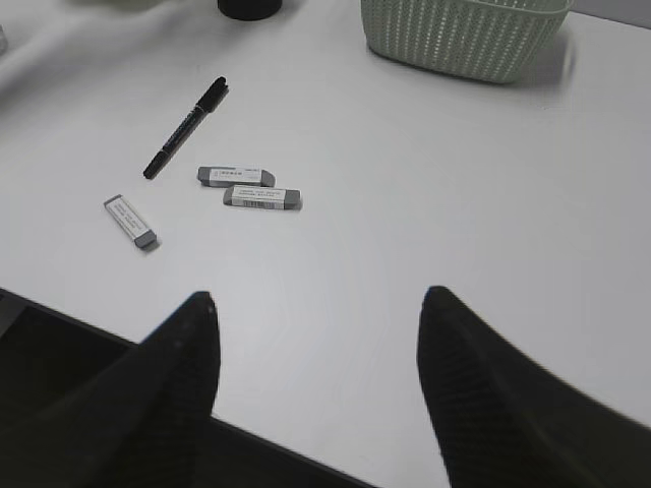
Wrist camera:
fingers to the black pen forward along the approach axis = 0.381 metres
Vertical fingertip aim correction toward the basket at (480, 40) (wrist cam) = up
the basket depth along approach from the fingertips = 0.395 metres
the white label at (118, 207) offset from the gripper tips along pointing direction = 0.276 metres
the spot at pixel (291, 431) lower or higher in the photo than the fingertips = lower
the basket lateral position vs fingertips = 0.155 metres to the right
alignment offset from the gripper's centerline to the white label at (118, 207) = 0.158 metres to the left / 0.080 metres down
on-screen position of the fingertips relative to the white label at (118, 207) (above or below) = below
